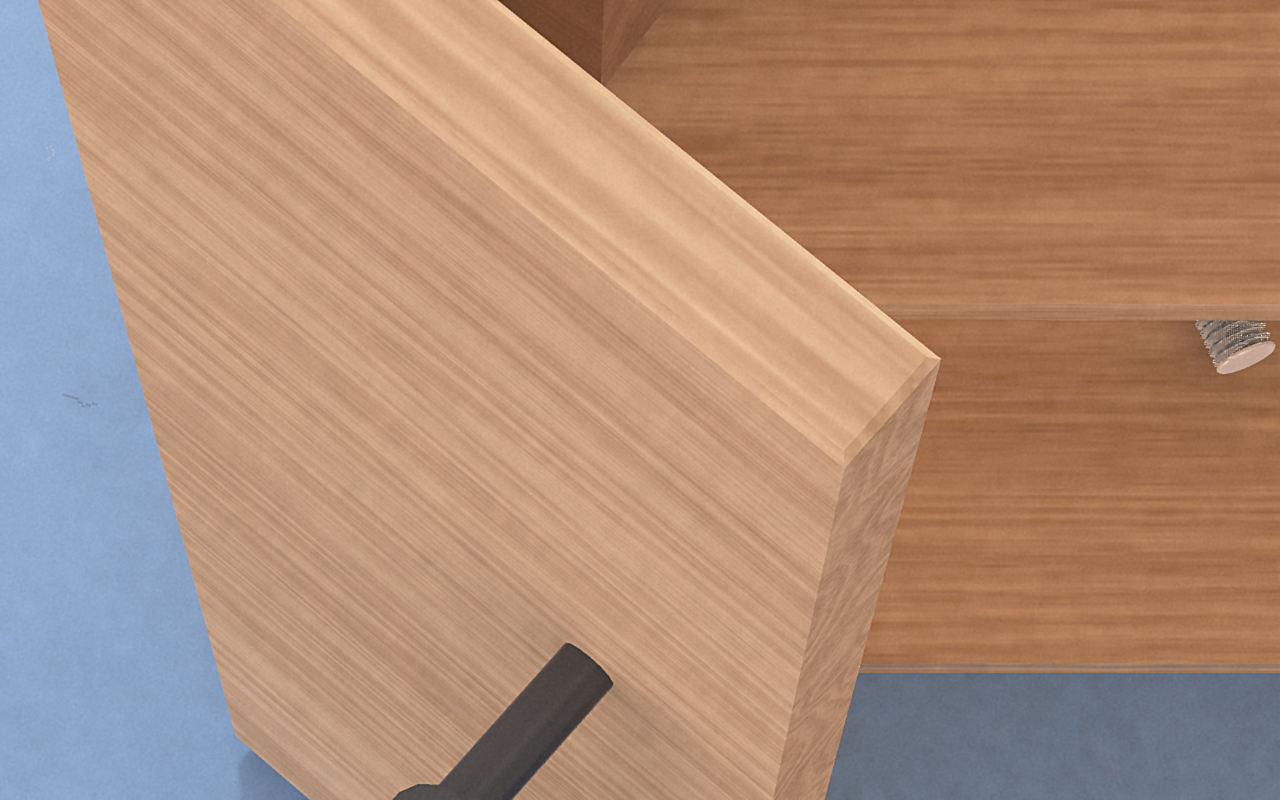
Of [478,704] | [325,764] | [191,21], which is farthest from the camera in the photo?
[325,764]

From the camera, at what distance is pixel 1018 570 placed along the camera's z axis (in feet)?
2.777

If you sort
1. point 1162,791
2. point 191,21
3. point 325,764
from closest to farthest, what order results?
1. point 191,21
2. point 325,764
3. point 1162,791

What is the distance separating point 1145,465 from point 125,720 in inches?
7.50

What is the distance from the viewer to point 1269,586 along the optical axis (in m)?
0.847

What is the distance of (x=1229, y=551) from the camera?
0.848 meters

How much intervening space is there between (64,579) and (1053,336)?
186mm

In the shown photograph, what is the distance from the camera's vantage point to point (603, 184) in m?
0.437

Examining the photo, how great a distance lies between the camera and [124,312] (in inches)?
24.01

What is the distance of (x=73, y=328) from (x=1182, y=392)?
204 mm

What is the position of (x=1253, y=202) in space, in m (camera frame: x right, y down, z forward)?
(0.086, -0.028, 0.653)

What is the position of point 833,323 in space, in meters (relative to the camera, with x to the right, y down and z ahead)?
(0.018, -0.007, 0.433)

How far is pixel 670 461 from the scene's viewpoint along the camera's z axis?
0.472m

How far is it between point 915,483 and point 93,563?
0.492ft

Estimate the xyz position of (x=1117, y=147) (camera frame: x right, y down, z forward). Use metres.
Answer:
(0.067, -0.035, 0.655)

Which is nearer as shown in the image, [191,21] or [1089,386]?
[191,21]

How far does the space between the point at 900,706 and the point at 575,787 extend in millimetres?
207

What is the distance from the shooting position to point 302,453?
600 mm

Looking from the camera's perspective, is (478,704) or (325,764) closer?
(478,704)

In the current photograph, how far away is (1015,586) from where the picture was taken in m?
0.846

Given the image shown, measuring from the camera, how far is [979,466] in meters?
0.852

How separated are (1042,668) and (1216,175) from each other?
207 mm

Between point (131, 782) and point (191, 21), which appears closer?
point (191, 21)
